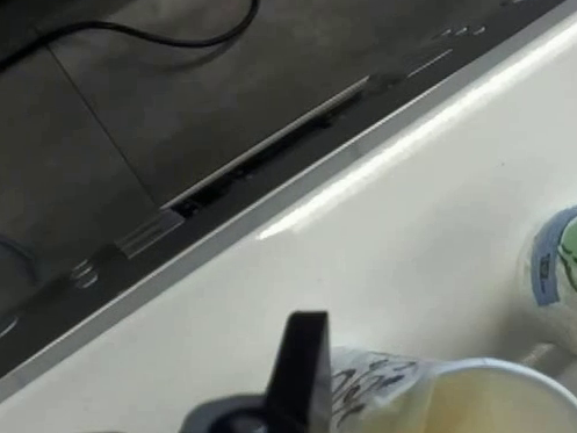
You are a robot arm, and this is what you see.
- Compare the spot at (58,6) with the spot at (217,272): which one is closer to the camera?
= spot at (217,272)
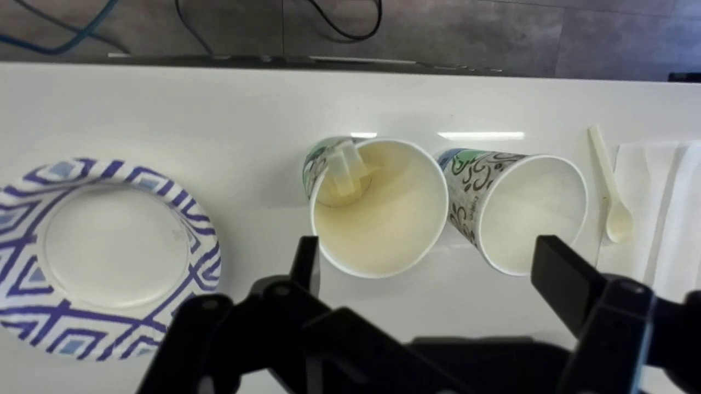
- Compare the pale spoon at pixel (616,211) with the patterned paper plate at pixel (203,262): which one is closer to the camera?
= patterned paper plate
